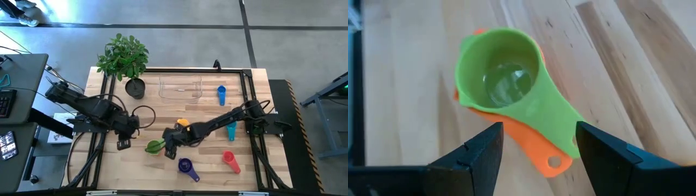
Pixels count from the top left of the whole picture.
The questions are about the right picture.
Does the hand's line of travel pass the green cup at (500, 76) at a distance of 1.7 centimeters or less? nope
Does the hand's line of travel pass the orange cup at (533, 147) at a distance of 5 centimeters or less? yep
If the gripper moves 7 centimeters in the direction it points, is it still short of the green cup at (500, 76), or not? yep
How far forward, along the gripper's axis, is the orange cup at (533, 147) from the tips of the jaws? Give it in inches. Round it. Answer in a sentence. In the pointing direction, the distance still to close between the jaws and the orange cup at (533, 147) is 1 inch.
